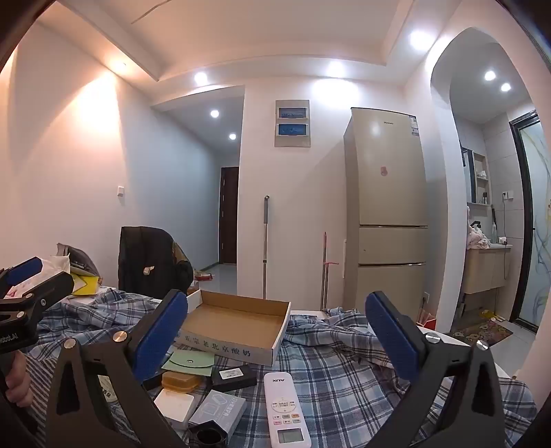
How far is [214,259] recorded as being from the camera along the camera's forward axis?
4.39 m

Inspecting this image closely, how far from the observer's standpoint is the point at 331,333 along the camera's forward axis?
33.5 centimetres

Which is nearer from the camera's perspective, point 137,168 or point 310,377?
point 310,377

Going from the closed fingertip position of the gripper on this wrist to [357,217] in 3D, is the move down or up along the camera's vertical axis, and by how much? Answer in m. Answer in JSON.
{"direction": "up", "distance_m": 0.119}

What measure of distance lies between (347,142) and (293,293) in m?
1.36

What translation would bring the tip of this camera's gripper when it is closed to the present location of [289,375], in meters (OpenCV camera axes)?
(0.021, 0.171, 0.121)

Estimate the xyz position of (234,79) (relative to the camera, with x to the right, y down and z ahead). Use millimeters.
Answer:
(-426, -1605, 1819)

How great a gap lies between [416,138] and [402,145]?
14.9 cm

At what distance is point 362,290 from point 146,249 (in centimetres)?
158.4

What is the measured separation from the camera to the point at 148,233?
1449 mm

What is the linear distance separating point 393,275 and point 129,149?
8.906 feet

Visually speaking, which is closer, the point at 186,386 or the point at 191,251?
the point at 186,386

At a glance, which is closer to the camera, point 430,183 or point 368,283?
point 368,283

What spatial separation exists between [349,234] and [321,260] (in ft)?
1.10

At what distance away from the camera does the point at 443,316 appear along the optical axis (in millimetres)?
1220

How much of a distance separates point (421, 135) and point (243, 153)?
1.70 metres

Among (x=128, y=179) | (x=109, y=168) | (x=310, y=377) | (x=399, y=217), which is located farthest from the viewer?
(x=128, y=179)

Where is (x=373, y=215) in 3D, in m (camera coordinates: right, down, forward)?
(0.625, -0.092, 1.231)

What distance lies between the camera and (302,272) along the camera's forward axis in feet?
5.82

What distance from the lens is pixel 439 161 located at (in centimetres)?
125.9

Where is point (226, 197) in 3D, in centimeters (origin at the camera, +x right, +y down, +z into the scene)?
(-106.3, -71.5, 459.5)

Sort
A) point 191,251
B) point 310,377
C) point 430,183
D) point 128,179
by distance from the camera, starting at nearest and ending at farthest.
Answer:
point 310,377 < point 430,183 < point 128,179 < point 191,251

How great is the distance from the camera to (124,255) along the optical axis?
4.367 feet

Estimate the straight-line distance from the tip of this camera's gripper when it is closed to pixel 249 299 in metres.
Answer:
0.37

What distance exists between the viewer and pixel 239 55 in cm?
146.7

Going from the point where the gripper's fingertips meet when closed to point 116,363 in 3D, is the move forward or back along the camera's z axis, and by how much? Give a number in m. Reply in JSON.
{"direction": "back", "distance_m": 0.083}

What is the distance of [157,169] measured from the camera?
2.38m
